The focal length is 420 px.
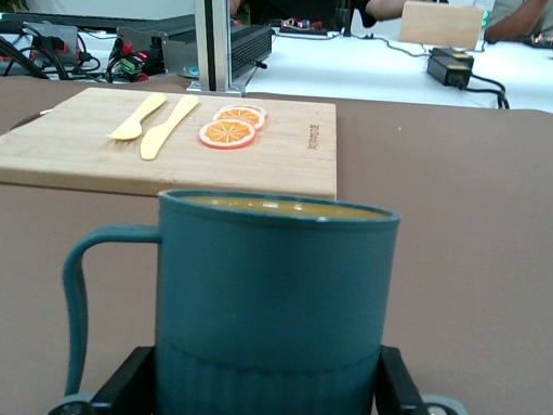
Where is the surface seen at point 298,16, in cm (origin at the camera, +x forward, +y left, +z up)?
(150.9, -7.8, 68.0)

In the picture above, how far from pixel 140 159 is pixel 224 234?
0.990 feet

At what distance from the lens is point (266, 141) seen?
16.62 inches

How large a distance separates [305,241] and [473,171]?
369 millimetres

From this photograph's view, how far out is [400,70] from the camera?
78.9 cm

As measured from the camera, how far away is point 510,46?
1072mm

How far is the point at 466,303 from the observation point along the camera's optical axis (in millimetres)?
253

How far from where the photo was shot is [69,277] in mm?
134

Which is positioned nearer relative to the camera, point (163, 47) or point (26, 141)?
point (26, 141)

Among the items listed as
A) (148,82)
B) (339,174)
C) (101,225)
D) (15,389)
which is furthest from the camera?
(148,82)

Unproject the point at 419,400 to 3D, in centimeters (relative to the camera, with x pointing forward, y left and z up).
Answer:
(11.4, -4.0, -5.4)

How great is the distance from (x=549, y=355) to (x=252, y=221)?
0.690 feet

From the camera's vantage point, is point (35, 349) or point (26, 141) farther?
point (26, 141)

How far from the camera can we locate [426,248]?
30.2 centimetres

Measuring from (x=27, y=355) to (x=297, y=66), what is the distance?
0.685 metres

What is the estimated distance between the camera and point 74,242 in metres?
0.300

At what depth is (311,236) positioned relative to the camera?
102 millimetres

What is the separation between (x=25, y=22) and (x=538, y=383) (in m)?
0.929

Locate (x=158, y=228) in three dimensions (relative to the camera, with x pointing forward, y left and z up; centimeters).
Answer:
(12.1, 3.4, -0.6)

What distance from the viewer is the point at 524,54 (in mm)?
976

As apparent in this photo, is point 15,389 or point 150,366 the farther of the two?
point 15,389

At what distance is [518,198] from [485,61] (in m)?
0.656

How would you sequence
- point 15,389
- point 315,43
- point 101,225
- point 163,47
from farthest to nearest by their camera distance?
point 315,43
point 163,47
point 101,225
point 15,389
